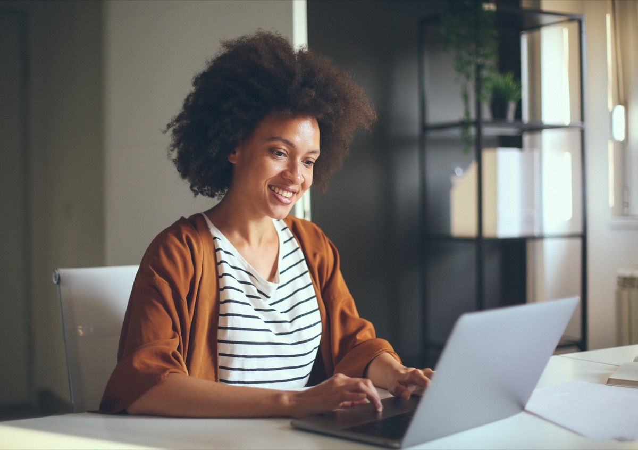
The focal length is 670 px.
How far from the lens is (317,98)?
1545 millimetres

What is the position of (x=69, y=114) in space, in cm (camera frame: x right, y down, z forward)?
(-79, -35, 211)

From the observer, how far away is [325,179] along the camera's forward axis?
6.15ft

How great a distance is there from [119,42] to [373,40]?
1384mm

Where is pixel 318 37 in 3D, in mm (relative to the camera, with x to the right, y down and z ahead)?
(-1, -829, 2953)

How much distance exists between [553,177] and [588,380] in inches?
97.1

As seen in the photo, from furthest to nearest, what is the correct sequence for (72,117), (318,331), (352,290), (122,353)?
1. (352,290)
2. (72,117)
3. (318,331)
4. (122,353)

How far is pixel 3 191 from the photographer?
2061 mm

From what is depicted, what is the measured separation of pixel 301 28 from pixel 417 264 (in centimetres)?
145

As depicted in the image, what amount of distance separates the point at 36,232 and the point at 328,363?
1.12m

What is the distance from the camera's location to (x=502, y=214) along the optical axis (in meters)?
3.05

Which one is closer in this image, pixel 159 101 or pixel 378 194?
pixel 159 101

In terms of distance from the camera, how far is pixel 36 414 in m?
2.15

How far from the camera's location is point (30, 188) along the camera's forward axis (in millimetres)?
2094

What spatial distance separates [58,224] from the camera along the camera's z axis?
2127mm

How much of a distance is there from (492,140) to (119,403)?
2.84 meters

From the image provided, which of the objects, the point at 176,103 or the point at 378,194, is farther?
the point at 378,194

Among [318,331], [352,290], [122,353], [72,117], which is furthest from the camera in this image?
[352,290]

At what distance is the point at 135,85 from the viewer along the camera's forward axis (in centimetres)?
214

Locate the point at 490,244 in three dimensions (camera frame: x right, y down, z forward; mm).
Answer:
(924, 107, 3598)

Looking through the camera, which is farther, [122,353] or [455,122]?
[455,122]

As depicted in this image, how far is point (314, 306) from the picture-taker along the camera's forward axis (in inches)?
60.7

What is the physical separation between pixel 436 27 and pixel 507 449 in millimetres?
2806
